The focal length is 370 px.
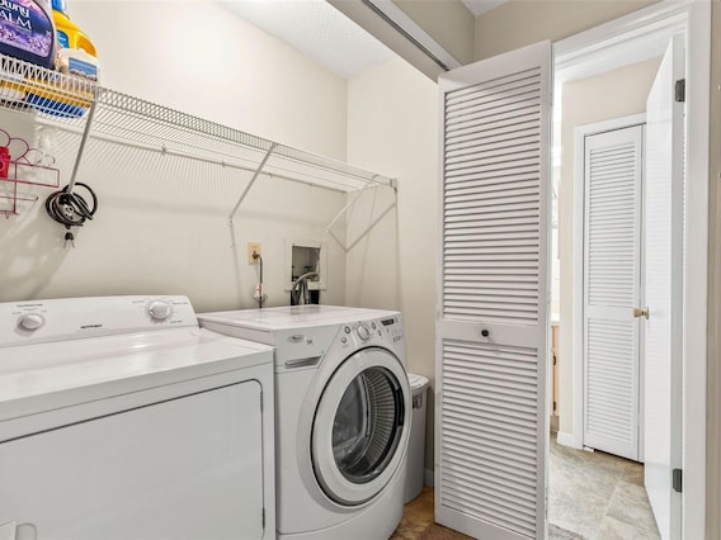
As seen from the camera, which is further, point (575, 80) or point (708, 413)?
point (575, 80)

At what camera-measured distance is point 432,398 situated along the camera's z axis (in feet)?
7.17

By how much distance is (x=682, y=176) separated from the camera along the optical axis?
1467 millimetres

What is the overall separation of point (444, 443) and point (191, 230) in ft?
5.37

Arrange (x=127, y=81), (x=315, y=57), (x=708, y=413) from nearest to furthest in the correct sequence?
(x=708, y=413) < (x=127, y=81) < (x=315, y=57)

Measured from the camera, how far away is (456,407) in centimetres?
183

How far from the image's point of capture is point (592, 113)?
2639 millimetres

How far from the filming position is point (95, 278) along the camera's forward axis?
154cm

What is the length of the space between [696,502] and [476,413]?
81 cm

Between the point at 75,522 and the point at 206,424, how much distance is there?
0.33 metres

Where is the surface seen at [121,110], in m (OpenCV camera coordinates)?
(-0.87, -0.58, 1.40)

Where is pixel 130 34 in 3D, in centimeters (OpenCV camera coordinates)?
(-98, -101, 163)

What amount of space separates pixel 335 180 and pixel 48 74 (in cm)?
158

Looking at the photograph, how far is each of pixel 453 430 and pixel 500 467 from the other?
10.0 inches

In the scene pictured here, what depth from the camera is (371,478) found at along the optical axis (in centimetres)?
159

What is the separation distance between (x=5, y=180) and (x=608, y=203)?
3169 millimetres

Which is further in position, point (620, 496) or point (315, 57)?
point (315, 57)

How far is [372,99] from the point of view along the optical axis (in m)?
2.53

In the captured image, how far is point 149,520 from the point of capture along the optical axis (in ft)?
3.20

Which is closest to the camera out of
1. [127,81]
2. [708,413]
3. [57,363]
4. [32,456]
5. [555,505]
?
[32,456]

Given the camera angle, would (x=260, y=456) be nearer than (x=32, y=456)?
No

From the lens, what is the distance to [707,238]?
1.33 meters

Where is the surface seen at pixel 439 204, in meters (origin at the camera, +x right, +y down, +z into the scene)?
(0.41, -0.33, 1.89)
